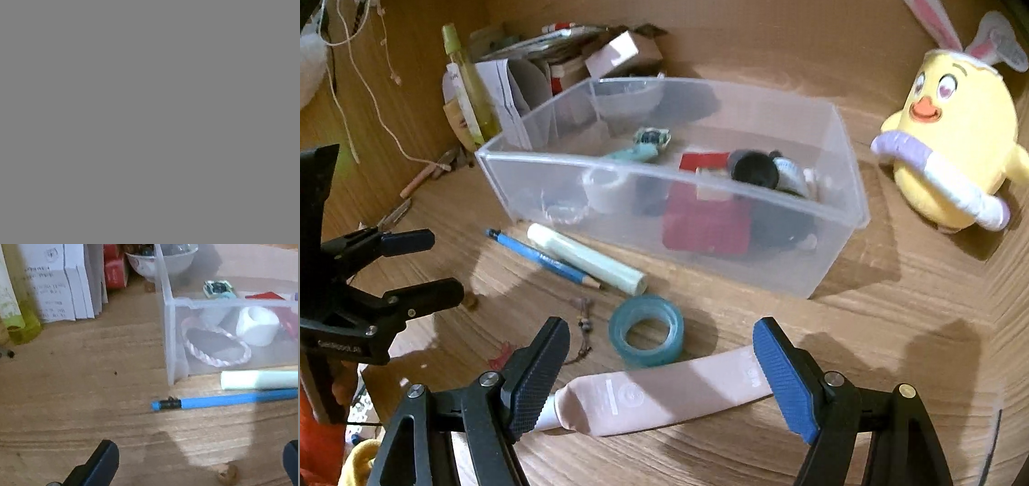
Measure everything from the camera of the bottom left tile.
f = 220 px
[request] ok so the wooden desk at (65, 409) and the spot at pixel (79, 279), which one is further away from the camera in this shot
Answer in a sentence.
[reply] Looking at the wooden desk at (65, 409) and the spot at pixel (79, 279), the one further back is the spot at pixel (79, 279).
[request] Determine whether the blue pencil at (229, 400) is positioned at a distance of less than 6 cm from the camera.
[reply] no
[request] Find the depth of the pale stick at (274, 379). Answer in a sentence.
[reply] The pale stick at (274, 379) appears at a camera distance of 16 cm.
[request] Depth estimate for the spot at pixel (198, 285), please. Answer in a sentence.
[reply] The spot at pixel (198, 285) has a depth from the camera of 28 cm.
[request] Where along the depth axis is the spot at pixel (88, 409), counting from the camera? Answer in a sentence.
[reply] Relative to the camera, the spot at pixel (88, 409) sits at a depth of 17 cm.
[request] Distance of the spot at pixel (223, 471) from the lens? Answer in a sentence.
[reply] Along the camera's viewing axis, the spot at pixel (223, 471) is 13 cm out.
